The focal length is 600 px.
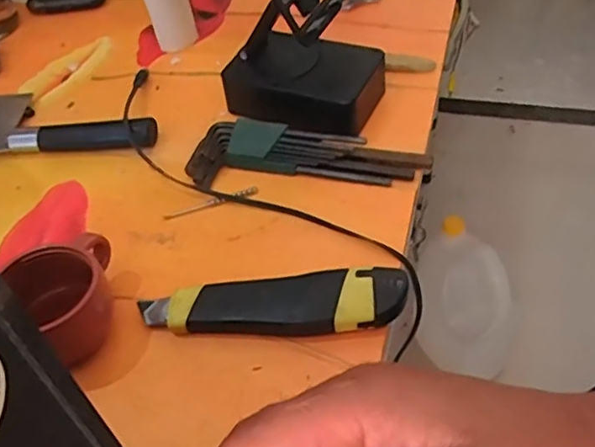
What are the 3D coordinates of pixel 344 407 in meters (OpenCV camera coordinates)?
(0.015, 0.058, 0.189)

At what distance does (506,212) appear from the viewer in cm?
110.7

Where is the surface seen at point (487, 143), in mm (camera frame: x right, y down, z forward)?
(396, -166, 1247)

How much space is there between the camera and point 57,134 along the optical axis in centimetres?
49.6

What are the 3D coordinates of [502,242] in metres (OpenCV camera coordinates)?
(0.358, 0.034, 1.044)

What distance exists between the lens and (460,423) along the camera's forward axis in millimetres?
178

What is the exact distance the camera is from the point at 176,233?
424 mm

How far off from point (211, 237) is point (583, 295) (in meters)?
0.803

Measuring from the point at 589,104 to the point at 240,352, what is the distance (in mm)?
1190

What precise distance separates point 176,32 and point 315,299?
352 millimetres

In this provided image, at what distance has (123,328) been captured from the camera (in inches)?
14.61

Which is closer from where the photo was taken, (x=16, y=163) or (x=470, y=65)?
(x=16, y=163)

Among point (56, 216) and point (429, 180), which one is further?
point (429, 180)

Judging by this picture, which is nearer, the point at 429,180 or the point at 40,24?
the point at 40,24

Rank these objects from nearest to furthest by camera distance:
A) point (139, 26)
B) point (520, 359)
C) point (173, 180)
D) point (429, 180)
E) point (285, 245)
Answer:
point (285, 245), point (173, 180), point (139, 26), point (520, 359), point (429, 180)

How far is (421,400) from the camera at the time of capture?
186 millimetres

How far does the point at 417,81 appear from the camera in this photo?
516 mm

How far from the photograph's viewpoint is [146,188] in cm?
45.6

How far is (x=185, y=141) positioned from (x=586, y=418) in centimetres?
37.8

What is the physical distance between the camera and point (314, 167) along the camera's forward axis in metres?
0.447

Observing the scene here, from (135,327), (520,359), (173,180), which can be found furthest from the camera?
(520,359)

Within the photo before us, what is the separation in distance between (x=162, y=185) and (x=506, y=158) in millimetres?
933

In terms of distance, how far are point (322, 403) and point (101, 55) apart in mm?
505
